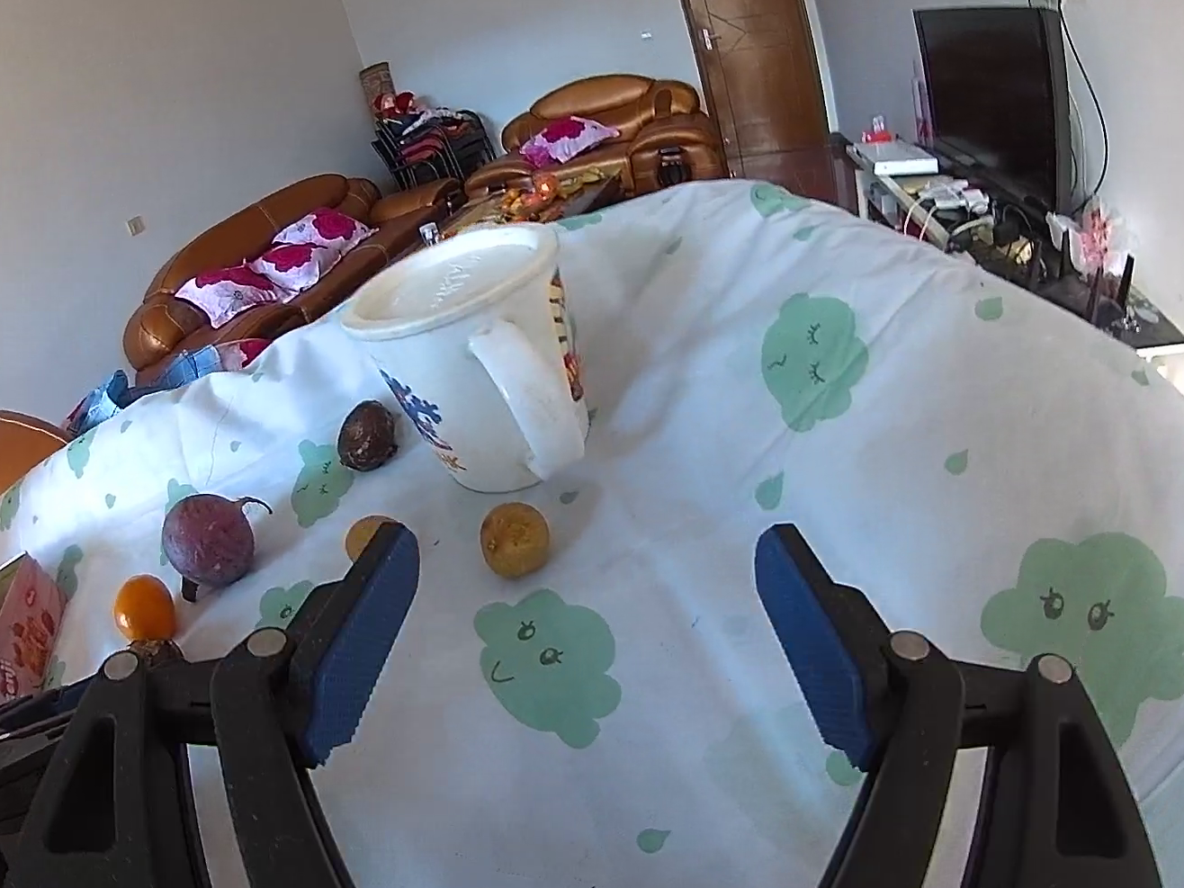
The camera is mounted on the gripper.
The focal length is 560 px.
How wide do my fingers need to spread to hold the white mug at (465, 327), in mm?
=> 81 mm
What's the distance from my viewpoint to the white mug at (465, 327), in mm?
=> 196 mm
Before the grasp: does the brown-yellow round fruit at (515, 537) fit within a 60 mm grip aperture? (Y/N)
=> Y
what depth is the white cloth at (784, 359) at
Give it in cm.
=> 21.7 cm
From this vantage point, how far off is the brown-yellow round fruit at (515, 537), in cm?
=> 19.3 cm
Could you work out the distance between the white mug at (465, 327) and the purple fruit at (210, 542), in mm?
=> 168 mm
